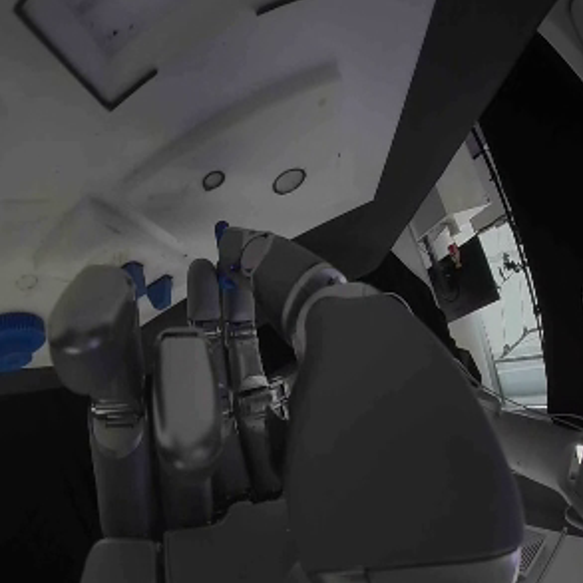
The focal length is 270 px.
I'm trying to figure out if the point at (468,194) or the point at (293,48) is closer to the camera. Which?
The point at (293,48).
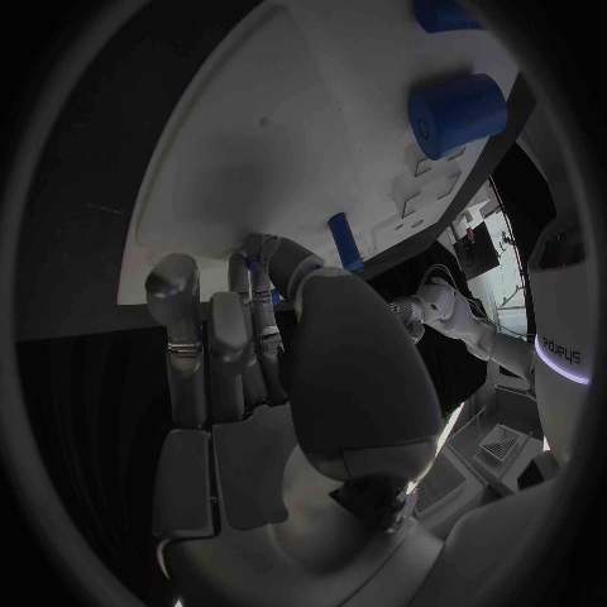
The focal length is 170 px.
I'm trying to figure out if the point at (372,245) or the point at (406,200) is closer to the camera. Which?
The point at (406,200).
